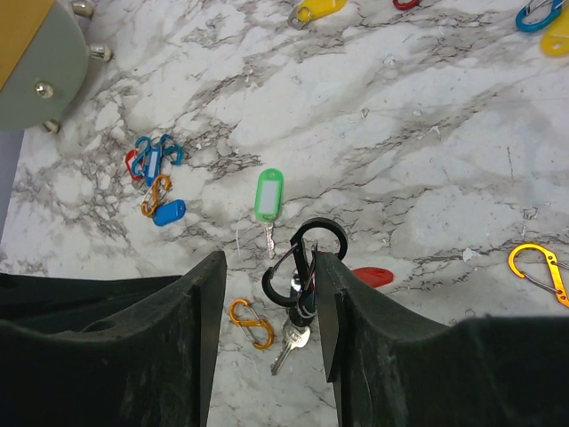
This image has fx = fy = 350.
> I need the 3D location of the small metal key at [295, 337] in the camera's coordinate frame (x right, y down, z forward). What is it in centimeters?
(0.8, 9.8, 28.1)
